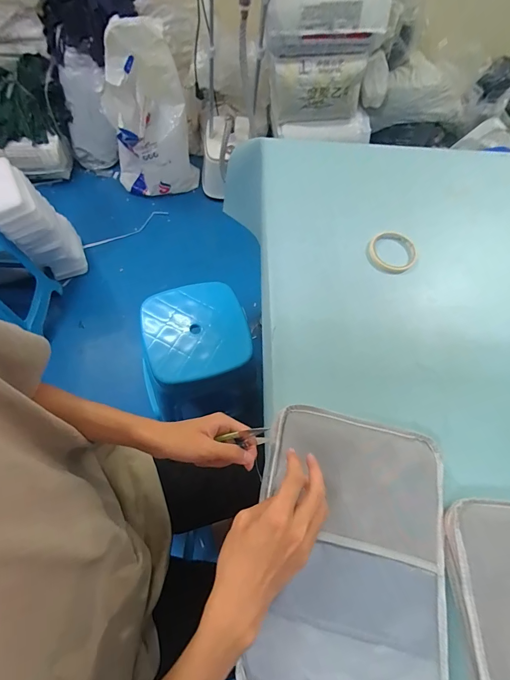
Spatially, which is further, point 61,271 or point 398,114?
point 398,114

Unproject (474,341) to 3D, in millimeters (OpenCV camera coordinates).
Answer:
(376, 2, 614)

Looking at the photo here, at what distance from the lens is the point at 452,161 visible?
782mm

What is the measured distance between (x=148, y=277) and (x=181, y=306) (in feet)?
2.145

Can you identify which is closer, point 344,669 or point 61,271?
point 344,669

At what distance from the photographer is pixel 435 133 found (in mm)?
1681

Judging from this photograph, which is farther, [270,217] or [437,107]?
[437,107]

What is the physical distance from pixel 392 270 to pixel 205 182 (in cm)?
125.0

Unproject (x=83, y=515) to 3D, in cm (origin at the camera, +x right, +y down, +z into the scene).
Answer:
(-20.9, 21.2, 38.7)

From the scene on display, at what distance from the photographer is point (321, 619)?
382 mm

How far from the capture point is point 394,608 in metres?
0.399

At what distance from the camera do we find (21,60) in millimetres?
1335

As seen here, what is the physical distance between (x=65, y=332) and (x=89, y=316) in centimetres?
12.2

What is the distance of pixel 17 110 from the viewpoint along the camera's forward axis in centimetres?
140.8

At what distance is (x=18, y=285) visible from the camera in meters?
1.365

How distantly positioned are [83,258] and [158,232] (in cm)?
37.0

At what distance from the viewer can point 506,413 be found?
0.563 metres

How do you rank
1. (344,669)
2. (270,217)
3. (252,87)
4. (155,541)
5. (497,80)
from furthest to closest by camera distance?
(497,80), (252,87), (270,217), (155,541), (344,669)

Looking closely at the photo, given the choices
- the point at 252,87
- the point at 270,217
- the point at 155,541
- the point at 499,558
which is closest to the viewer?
the point at 499,558

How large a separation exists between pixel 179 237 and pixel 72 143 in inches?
30.40

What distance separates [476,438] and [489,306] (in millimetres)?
245

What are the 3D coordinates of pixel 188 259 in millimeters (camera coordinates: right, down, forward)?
(-303, -358, 1455)

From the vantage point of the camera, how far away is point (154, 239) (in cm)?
153.7
